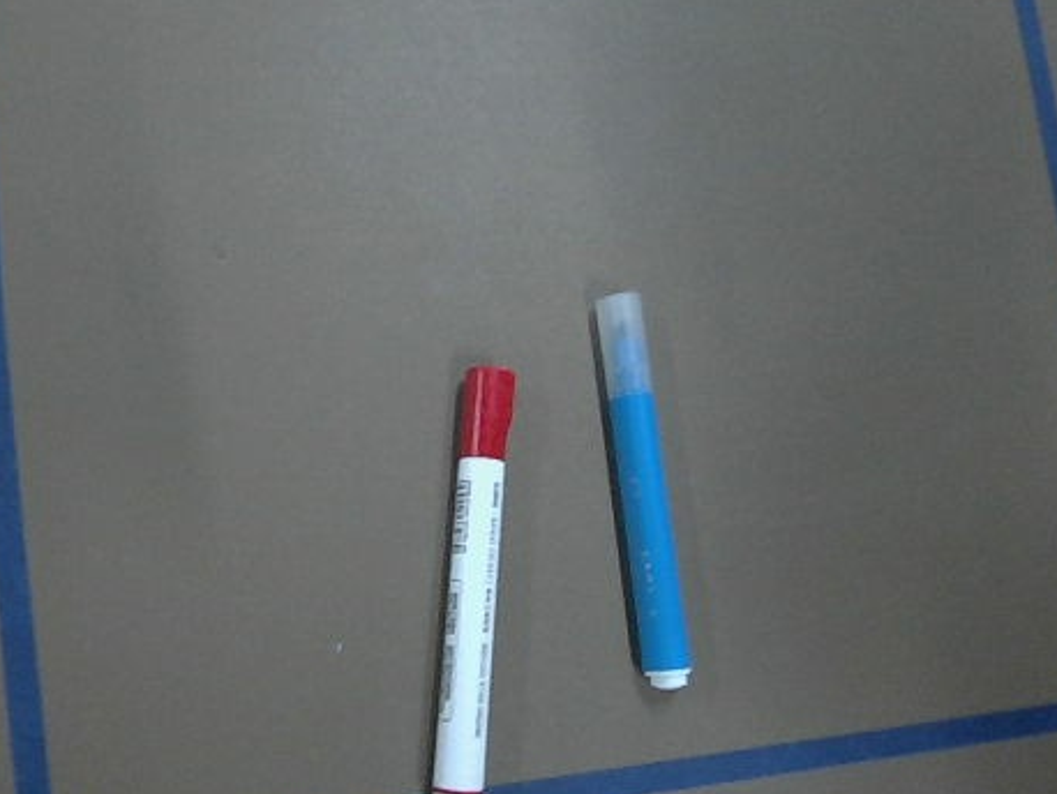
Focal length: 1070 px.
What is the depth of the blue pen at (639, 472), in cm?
35.6
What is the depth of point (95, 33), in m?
0.358
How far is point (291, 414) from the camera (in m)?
0.350
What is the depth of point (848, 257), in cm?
39.4
